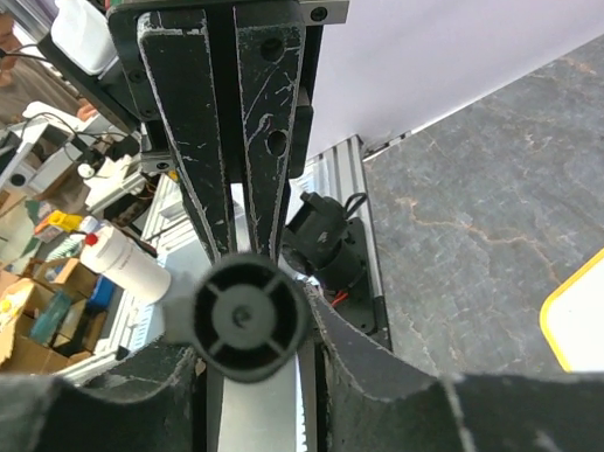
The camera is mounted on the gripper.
required lateral move for the whiteboard @ x=591, y=317: Right
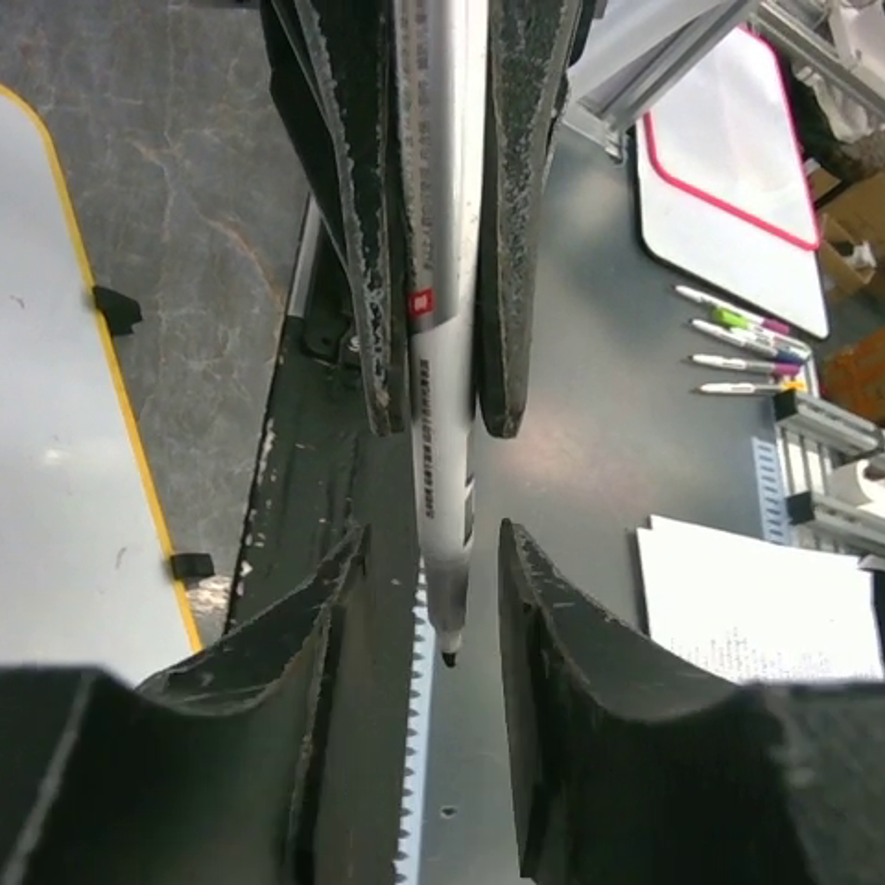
required lateral move for the whiteboard @ x=6, y=539: Left
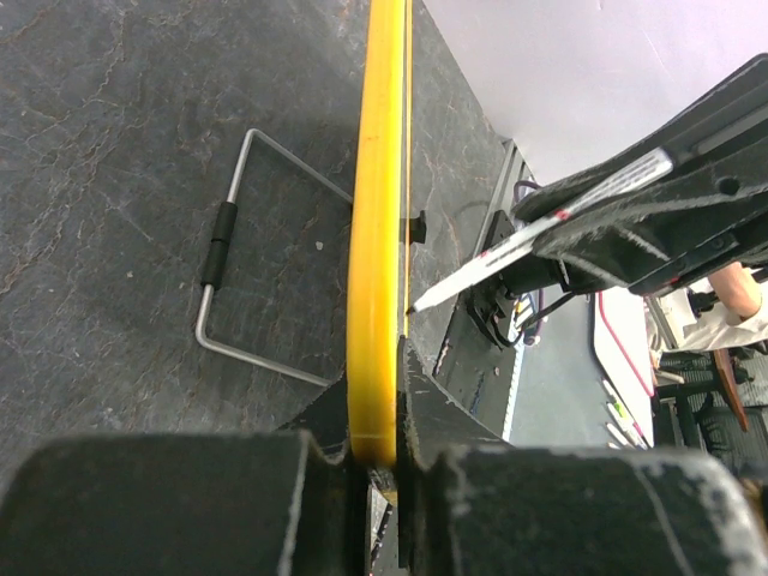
required lateral move for the marker @ x=652, y=167: Right
